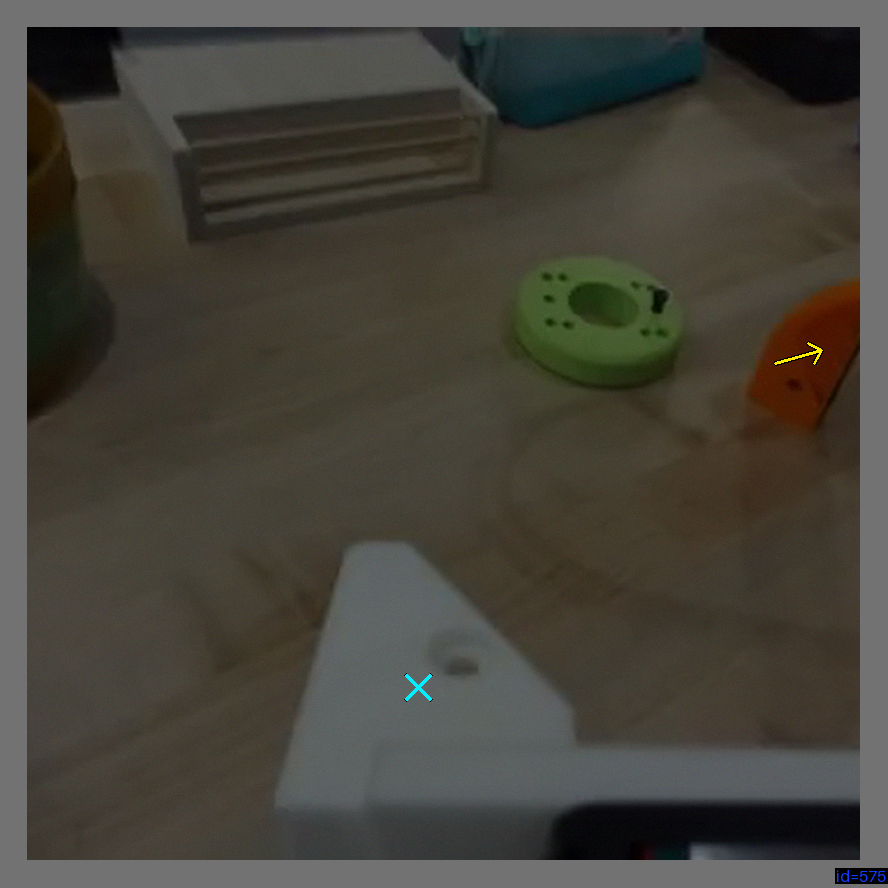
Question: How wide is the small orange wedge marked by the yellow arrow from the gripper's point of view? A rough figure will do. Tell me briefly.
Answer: The small orange wedge marked by the yellow arrow: about 4cm.

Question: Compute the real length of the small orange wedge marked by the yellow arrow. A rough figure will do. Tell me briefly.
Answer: Maybe 8cm.

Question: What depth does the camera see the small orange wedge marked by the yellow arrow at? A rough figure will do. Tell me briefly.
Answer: The camera is 40cm from the small orange wedge marked by the yellow arrow.

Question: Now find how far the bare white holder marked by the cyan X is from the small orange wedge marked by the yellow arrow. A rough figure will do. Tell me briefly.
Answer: About 33cm apart.

